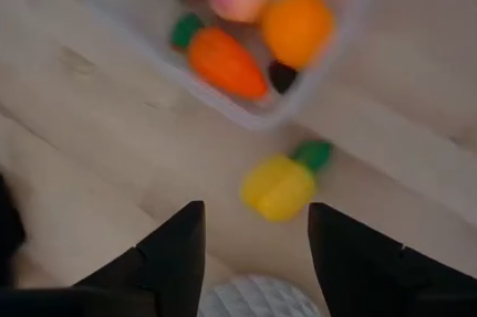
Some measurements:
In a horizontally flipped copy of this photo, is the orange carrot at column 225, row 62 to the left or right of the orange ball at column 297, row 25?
right
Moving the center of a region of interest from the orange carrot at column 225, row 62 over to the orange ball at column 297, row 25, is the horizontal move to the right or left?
right
